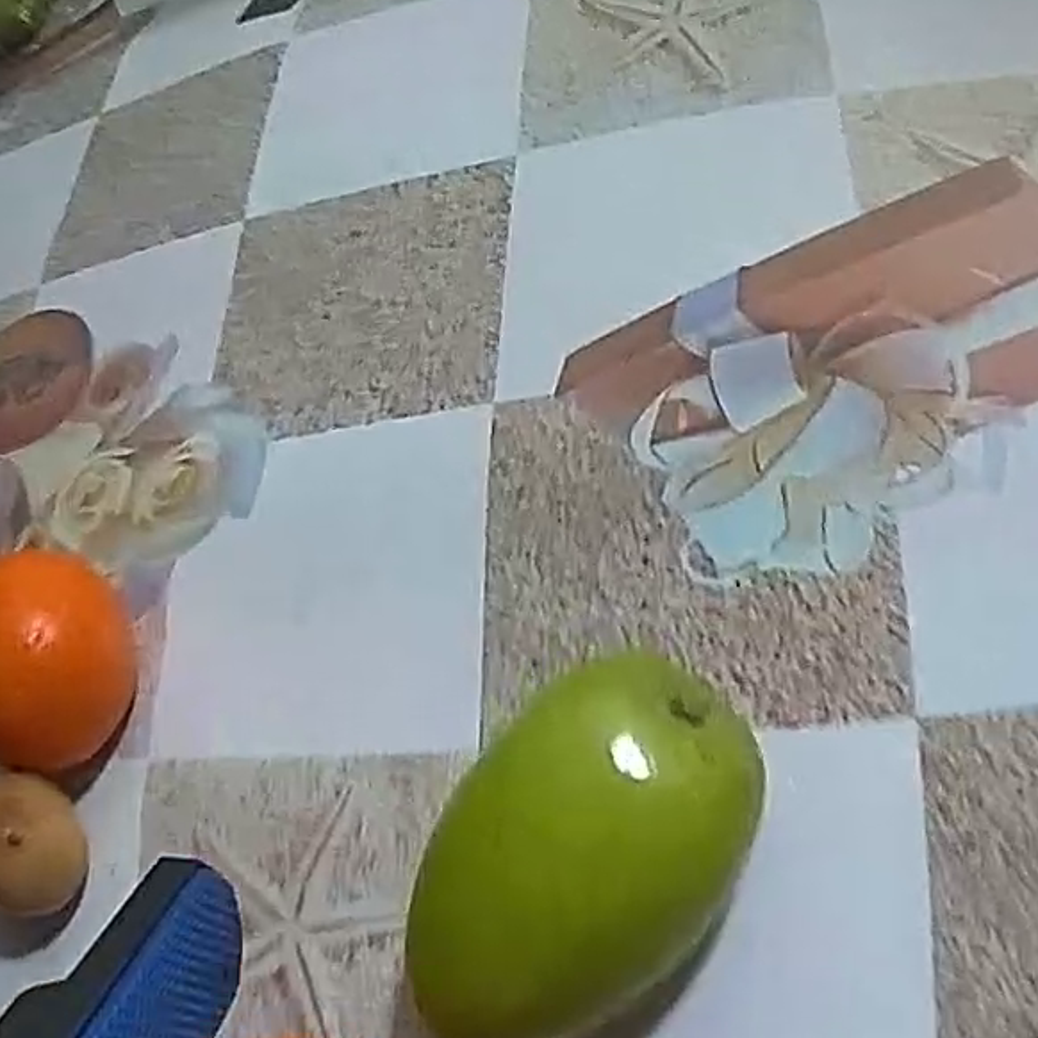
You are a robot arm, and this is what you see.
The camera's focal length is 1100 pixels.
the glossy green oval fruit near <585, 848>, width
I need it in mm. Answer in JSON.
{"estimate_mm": 35}
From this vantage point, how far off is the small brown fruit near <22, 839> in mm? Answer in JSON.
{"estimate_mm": 158}
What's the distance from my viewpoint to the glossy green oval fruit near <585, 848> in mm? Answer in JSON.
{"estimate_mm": 122}
